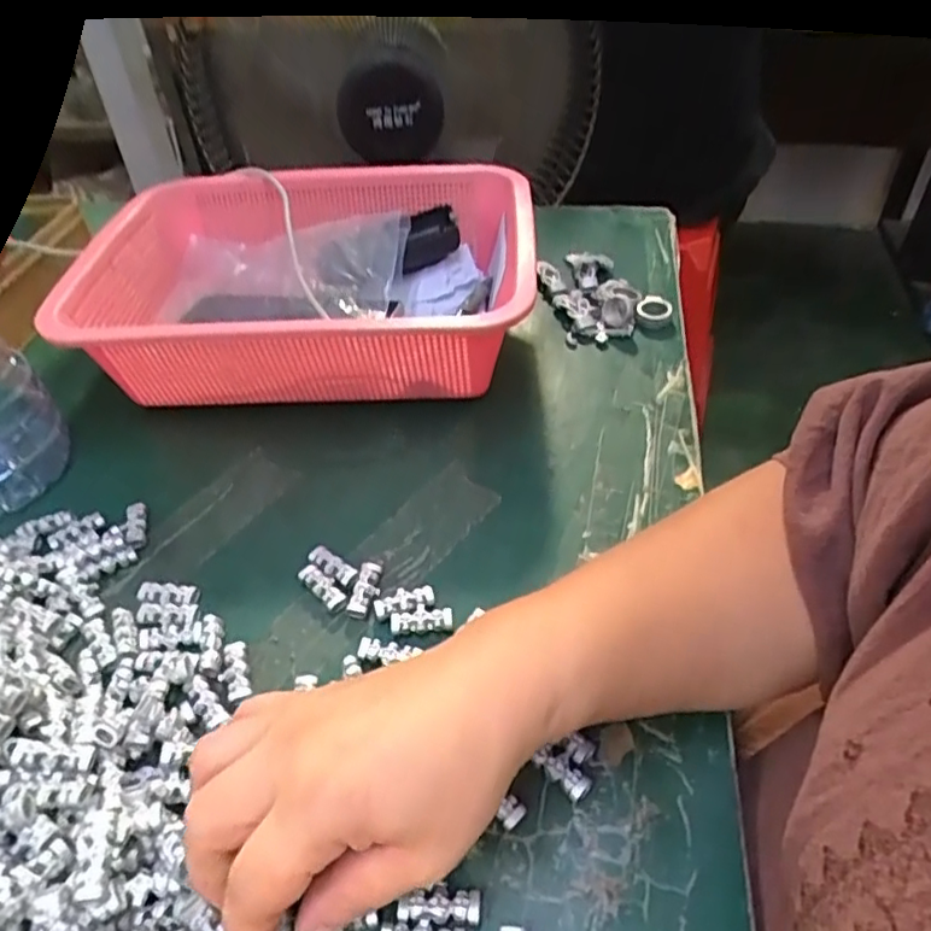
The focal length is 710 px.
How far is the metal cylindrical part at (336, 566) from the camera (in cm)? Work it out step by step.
Endpoints: (311, 551), (354, 581)
True size: about 2.8 cm
Apparent size = sqrt((354 - 311)^2 + (581 - 551)^2) = 52 px
Distance = focal length * true size / apparent size = 710 * 2.8 / 52 = 38.2 cm
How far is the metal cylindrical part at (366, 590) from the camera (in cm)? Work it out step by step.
Endpoints: (376, 563), (354, 617)
True size: about 3.0 cm
Apparent size = sqrt((376 - 354)^2 + (617 - 563)^2) = 58 px
Distance = focal length * true size / apparent size = 710 * 3.0 / 58 = 36.7 cm
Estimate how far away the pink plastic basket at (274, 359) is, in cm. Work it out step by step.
Endpoints: (34, 315), (536, 296)
True size: about 35.9 cm
Apparent size = sqrt((536 - 34)^2 + (315 - 296)^2) = 502 px
Distance = focal length * true size / apparent size = 710 * 35.9 / 502 = 50.8 cm
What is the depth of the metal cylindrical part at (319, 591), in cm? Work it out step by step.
Endpoints: (303, 567), (342, 607)
True size: about 2.9 cm
Apparent size = sqrt((342 - 303)^2 + (607 - 567)^2) = 56 px
Distance = focal length * true size / apparent size = 710 * 2.9 / 56 = 36.8 cm
